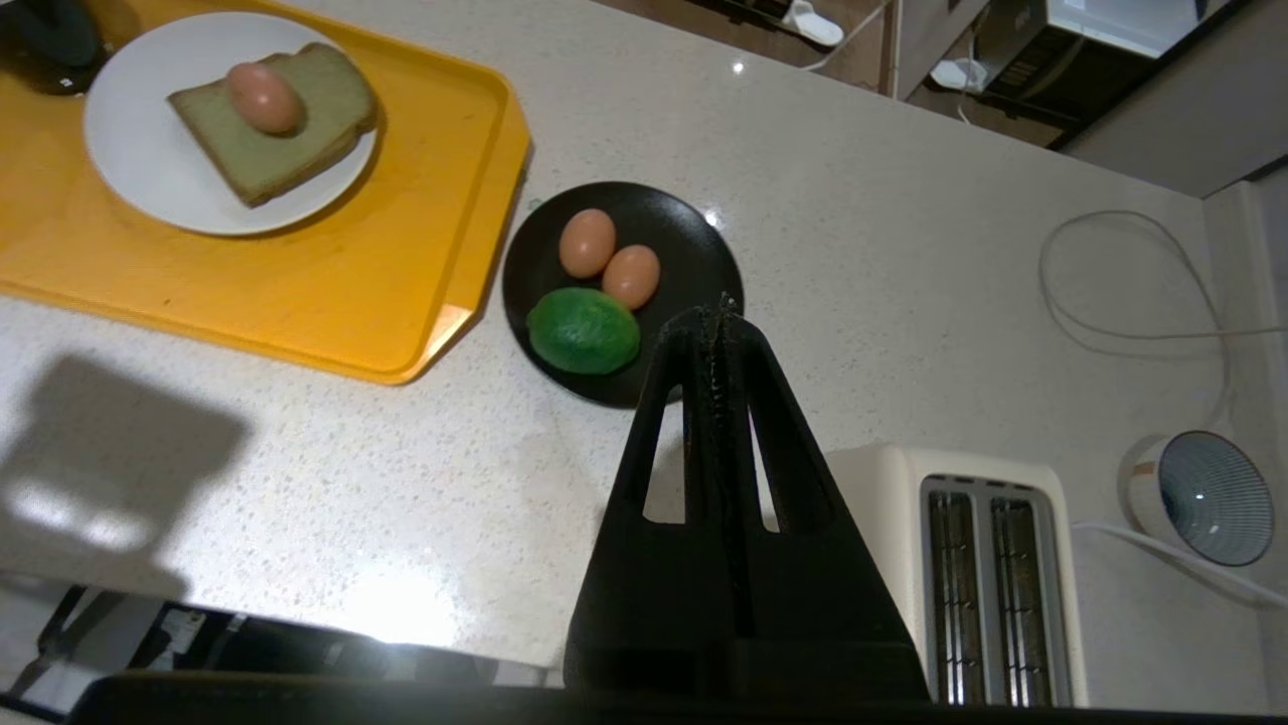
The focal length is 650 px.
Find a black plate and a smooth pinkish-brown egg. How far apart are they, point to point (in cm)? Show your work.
Black plate: pixel (659, 223), depth: about 56.5 cm
Smooth pinkish-brown egg: pixel (266, 99), depth: about 47.3 cm
Gap across the image: about 30.0 cm
Depth gap = 56.5 - 47.3 = 9.2 cm
Distance = sqrt(gap across the image^2 + depth gap^2) = sqrt(30.0^2 + 9.2^2) = 31.4 cm
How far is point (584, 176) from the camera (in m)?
0.576
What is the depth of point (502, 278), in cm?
51.9
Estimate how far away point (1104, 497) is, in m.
0.591
